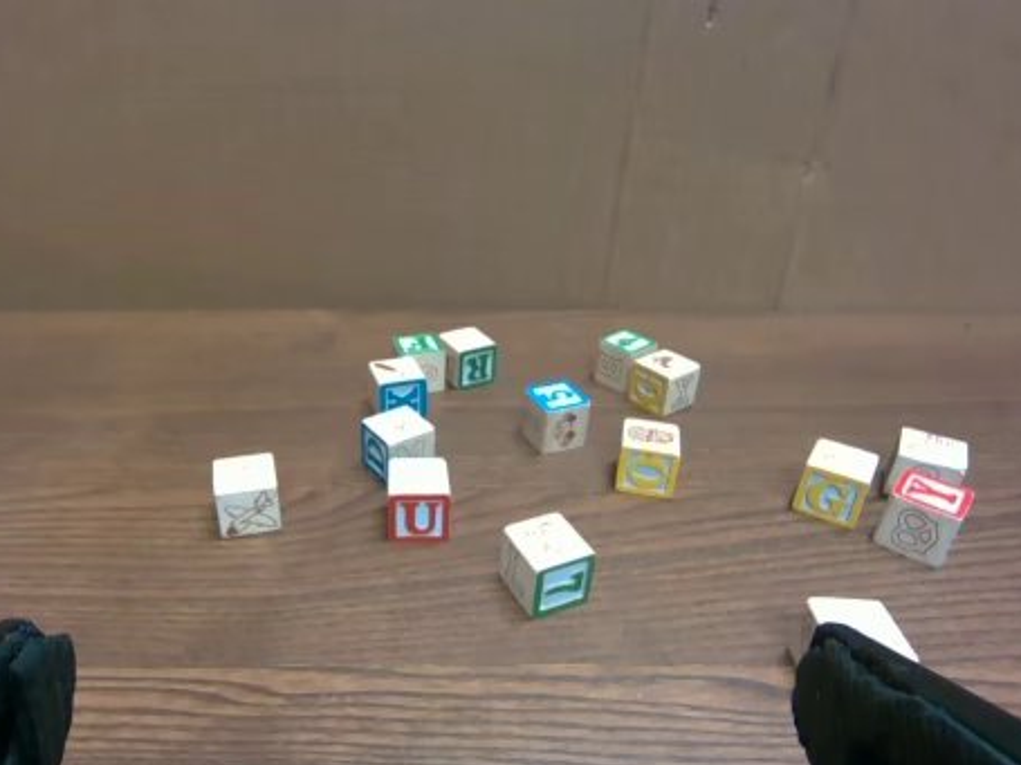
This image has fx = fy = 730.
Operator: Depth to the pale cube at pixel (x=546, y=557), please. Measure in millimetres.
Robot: 312 millimetres.
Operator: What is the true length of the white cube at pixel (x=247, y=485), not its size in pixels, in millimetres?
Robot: 41 millimetres.
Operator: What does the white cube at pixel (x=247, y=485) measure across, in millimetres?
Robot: 29 millimetres.
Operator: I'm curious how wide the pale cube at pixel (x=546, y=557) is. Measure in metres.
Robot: 0.042 metres.
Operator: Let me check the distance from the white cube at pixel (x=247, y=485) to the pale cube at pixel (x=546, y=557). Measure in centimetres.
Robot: 14.7 centimetres.
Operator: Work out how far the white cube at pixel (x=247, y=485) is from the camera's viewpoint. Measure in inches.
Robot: 14.0 inches.
